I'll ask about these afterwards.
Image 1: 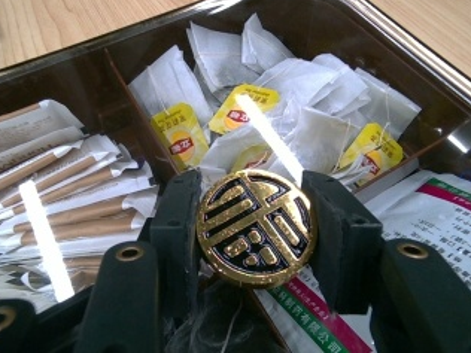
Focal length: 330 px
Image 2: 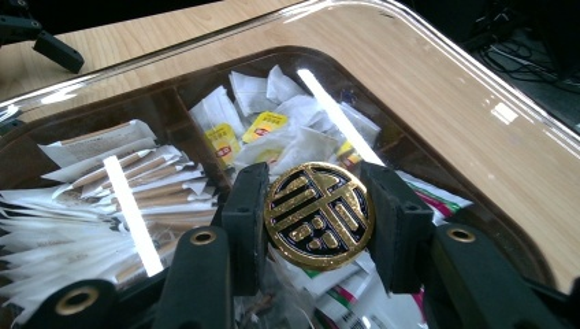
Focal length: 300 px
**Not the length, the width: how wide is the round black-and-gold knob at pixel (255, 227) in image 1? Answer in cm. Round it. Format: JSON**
{"estimate_cm": 3}

